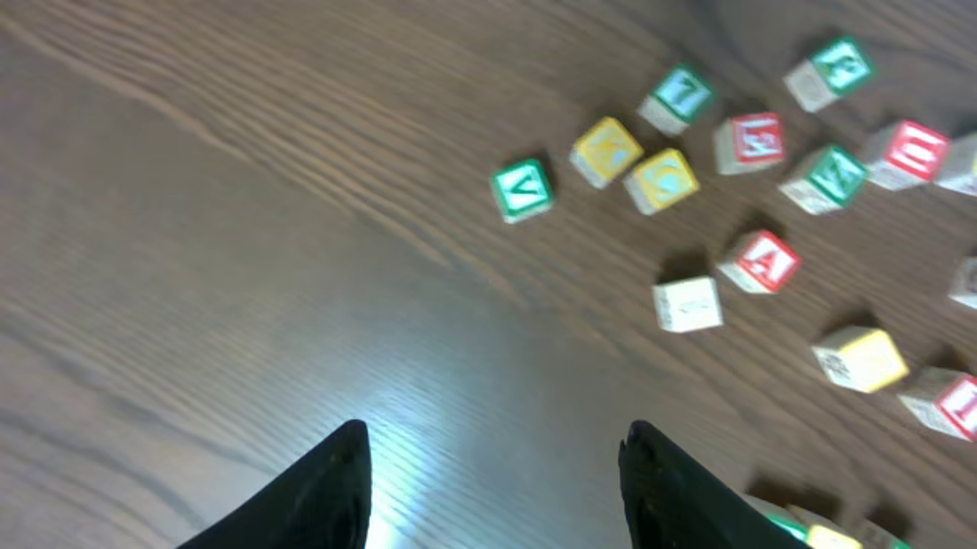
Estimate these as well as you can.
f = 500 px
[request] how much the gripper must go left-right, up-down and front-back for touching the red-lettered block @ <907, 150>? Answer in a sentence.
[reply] It's 260 millimetres right, 8 millimetres up and 239 millimetres forward.
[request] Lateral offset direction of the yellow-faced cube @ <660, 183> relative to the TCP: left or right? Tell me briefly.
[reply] Right, judging by the image.
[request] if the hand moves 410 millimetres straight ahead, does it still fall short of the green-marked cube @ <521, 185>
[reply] no
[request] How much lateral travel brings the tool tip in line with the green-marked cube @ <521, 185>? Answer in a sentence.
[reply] That's 19 millimetres right.
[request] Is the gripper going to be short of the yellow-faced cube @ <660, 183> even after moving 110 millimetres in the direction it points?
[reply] yes
